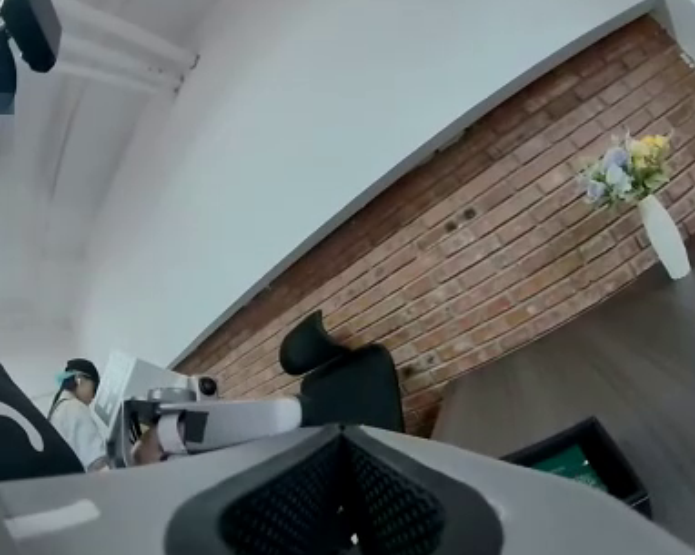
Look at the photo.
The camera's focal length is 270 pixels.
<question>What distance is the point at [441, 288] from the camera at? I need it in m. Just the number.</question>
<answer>0.842</answer>
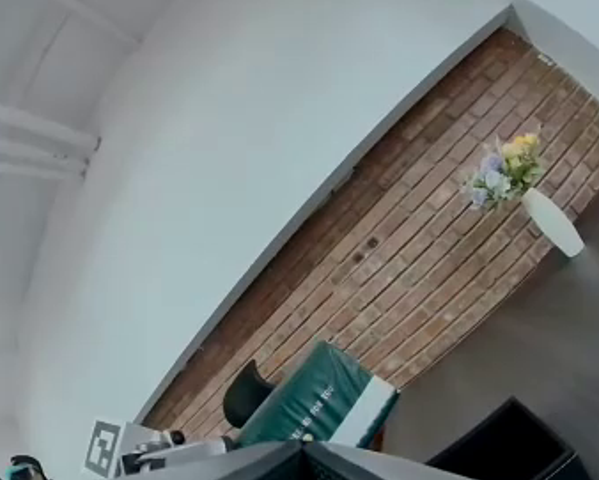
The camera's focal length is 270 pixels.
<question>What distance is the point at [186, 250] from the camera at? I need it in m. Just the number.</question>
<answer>1.000</answer>
